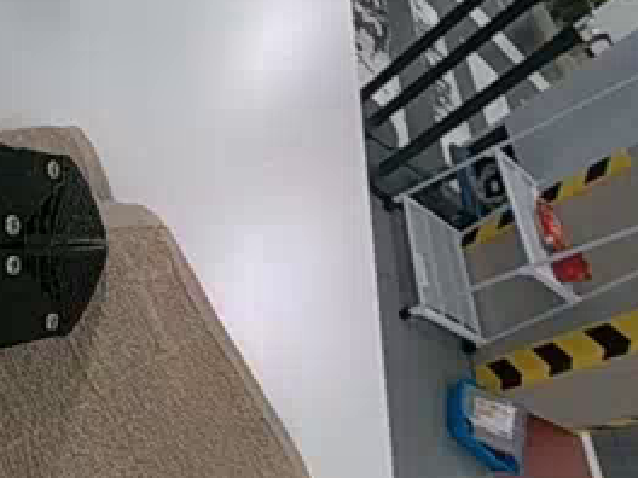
- how far away is the towel @ (172, 414) from the camera in this shot
- The towel @ (172, 414) appears at a camera distance of 21.9 centimetres.
- Compare the point at (293, 261) with the point at (412, 368): which one is closer to the camera?
- Between the point at (412, 368) and the point at (293, 261), the nearer to the camera turns out to be the point at (293, 261).
- which of the point at (218, 462) and the point at (293, 218) does the camera see from farther away
- Seen from the camera, of the point at (218, 462) and the point at (293, 218) the further one is the point at (293, 218).
- Depth reading at the point at (428, 138)?
- From where the picture was taken, the point at (428, 138) is about 213.9 centimetres away.
- For the log: distance between the towel @ (172, 414) and the point at (293, 218)?
- In the real scene, the towel @ (172, 414) and the point at (293, 218) are separated by 17.8 centimetres, point to point.
- Which is the far one, the point at (549, 177) or the point at (477, 452)?
- Checking the point at (549, 177) against the point at (477, 452), the farther from the camera turns out to be the point at (549, 177).
- I want to know how far the point at (428, 138) is from the point at (412, 368).
- The point at (412, 368) lies at a distance from the point at (428, 138) of about 91.3 centimetres.
